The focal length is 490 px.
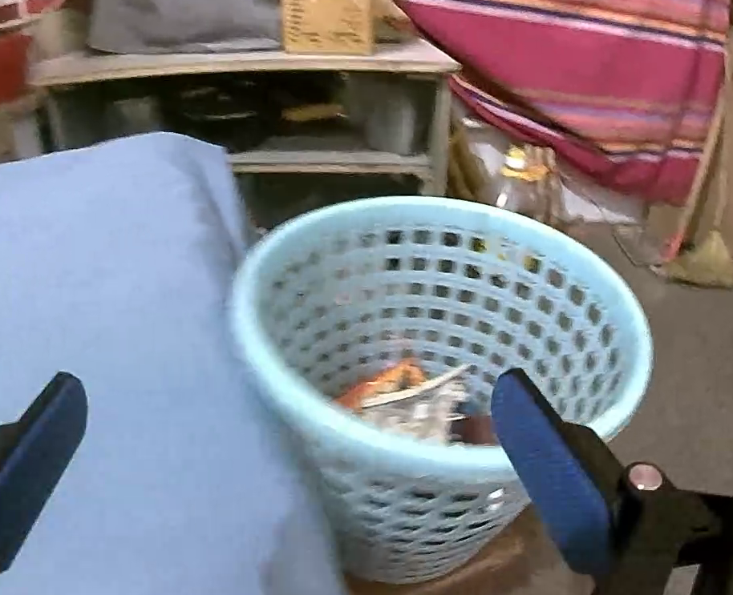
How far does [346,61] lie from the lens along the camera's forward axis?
2.385 ft

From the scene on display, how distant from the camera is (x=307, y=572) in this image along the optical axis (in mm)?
175

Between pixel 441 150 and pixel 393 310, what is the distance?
49.5cm

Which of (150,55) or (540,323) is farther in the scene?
(150,55)

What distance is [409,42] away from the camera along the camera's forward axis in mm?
915

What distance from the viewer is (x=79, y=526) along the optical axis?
166 mm

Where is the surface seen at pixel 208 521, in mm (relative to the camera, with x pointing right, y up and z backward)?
(-60, -94, -180)

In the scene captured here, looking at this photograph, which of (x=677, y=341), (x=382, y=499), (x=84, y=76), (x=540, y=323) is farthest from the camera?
(x=677, y=341)

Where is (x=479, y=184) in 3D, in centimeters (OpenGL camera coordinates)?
(28.4, 27.1, -118.2)

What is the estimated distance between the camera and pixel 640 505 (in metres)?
0.068

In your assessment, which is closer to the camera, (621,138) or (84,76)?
(84,76)

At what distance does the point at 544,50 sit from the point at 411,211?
0.947 metres

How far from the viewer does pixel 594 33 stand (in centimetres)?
103.1

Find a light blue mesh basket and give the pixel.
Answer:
(446, 344)

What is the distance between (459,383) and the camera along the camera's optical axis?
0.445 metres

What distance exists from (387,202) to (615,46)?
1087 millimetres

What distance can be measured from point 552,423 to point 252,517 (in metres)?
0.140

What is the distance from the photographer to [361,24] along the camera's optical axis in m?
0.722
